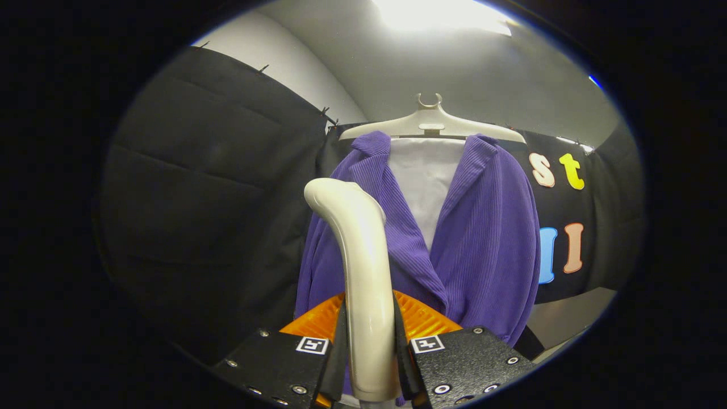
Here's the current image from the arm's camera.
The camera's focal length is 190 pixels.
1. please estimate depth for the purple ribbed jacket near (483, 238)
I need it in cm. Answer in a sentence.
The purple ribbed jacket near (483, 238) appears at a camera distance of 19.9cm.
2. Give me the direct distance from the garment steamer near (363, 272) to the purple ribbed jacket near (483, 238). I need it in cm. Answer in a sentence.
Measured in 3D, the distance from the garment steamer near (363, 272) to the purple ribbed jacket near (483, 238) is 17.1cm.
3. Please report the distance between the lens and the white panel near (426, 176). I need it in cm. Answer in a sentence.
Measured from the camera, the white panel near (426, 176) is 26.5cm away.
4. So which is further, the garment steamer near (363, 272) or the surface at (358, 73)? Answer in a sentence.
In this photo, of the garment steamer near (363, 272) and the surface at (358, 73), the more distant one is the surface at (358, 73).
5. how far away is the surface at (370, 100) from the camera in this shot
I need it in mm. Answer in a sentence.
The depth of the surface at (370, 100) is 2262mm.
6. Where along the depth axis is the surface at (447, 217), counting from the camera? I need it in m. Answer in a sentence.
The surface at (447, 217) is at a depth of 0.224m.
